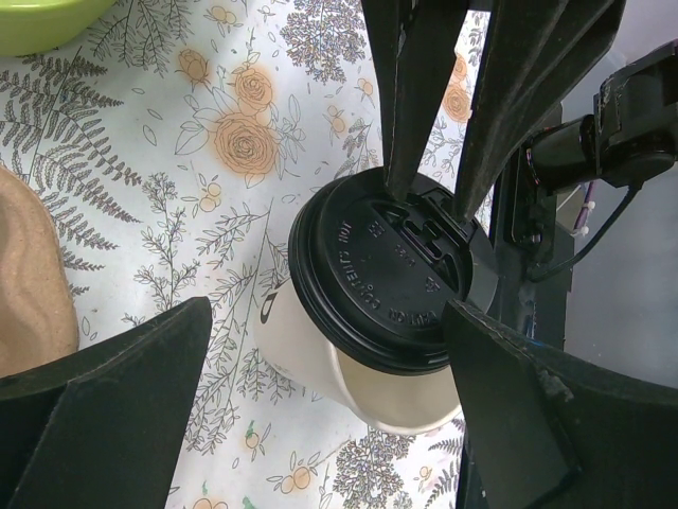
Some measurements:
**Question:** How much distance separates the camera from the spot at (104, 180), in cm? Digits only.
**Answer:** 21.9

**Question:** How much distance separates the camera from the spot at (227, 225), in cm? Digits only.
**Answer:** 25.2

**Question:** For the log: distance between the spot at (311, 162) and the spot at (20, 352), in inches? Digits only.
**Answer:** 7.9

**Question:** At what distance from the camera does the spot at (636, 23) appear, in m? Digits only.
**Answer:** 0.571

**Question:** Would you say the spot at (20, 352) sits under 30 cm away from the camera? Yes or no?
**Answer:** yes

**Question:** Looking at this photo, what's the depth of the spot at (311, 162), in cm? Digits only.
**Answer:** 29.1

